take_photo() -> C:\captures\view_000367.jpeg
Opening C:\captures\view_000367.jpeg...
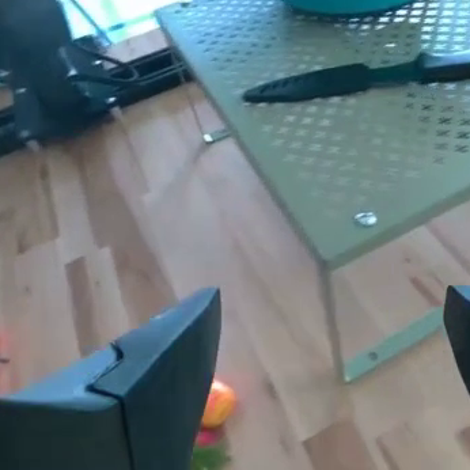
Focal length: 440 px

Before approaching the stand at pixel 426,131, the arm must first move 2.4 in right and 0.7 in up.
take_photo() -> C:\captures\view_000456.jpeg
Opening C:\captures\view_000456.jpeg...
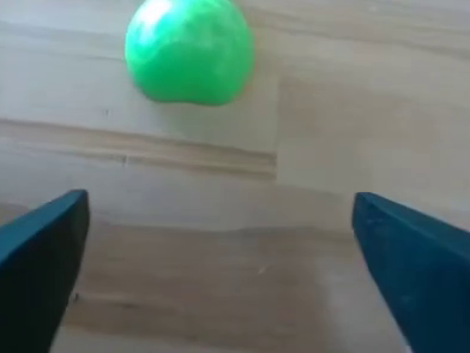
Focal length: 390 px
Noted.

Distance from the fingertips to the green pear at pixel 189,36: 2.3 in.
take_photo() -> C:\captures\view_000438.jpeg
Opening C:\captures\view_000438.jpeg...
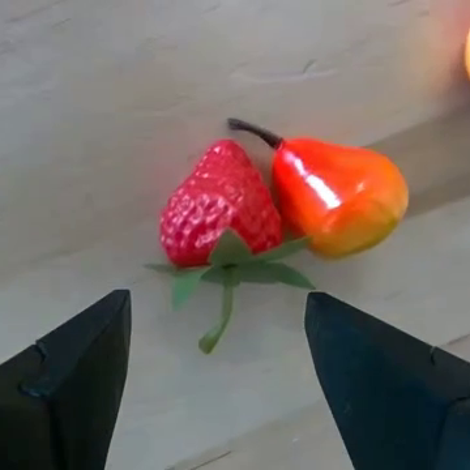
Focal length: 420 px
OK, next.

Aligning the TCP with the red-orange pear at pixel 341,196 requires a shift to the right.
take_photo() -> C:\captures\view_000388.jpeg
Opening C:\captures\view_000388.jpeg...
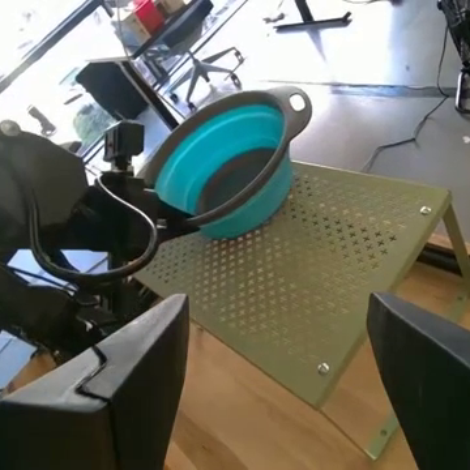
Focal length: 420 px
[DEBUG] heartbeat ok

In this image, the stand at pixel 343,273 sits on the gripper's right.
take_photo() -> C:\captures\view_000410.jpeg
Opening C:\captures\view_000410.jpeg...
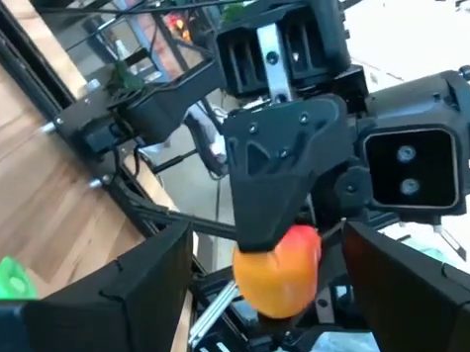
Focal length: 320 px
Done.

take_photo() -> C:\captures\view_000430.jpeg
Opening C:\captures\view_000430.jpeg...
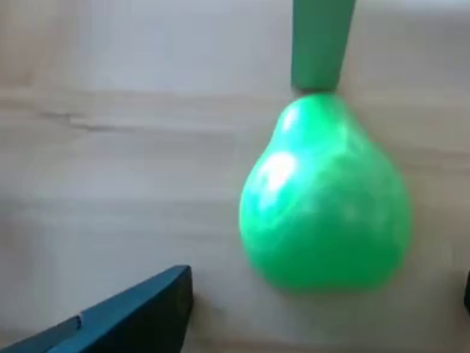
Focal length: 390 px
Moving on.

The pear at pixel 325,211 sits 1.1 in from the gripper's fingertips.
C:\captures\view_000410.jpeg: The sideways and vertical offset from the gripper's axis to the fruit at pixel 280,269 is 0.1 in right and 0.2 in down.
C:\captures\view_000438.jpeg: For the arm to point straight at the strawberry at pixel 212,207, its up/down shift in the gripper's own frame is 1.1 in up.
